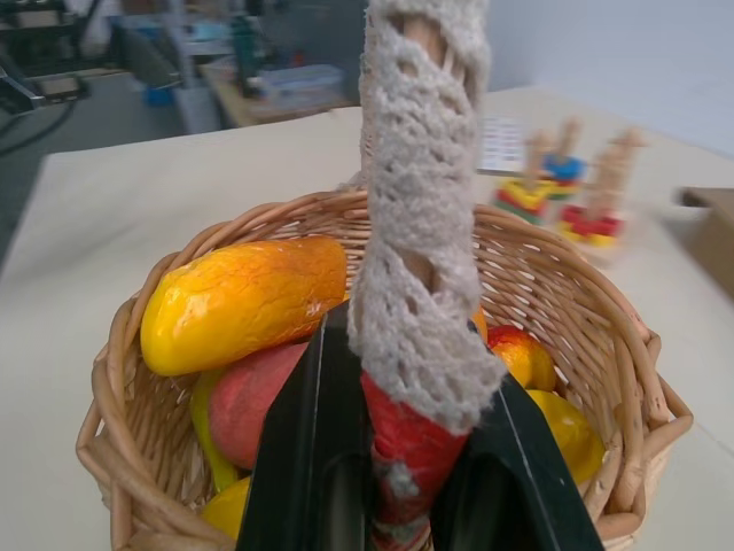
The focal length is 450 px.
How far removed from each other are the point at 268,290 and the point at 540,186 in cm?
32.5

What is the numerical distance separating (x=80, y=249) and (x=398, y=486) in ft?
1.465

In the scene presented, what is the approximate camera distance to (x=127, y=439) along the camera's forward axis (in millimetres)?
137

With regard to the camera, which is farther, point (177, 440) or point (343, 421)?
point (177, 440)

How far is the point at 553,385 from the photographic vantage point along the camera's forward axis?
223mm

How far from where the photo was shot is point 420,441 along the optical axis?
5.8 cm

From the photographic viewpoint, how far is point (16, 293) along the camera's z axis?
361 millimetres

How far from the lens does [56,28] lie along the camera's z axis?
240mm

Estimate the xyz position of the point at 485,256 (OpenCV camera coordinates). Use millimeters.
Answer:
(71, -11, 258)

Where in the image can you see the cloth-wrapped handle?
(419, 231)

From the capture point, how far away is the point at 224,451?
0.178 meters

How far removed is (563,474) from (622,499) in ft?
0.249

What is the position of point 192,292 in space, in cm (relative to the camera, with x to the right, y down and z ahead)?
(-6.2, 0.6, 16.7)

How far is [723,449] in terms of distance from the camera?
24.3 cm

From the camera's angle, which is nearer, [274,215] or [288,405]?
[288,405]

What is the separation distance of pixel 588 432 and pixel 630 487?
0.079 meters

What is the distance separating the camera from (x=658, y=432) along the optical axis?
0.428ft

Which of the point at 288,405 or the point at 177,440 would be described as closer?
the point at 288,405
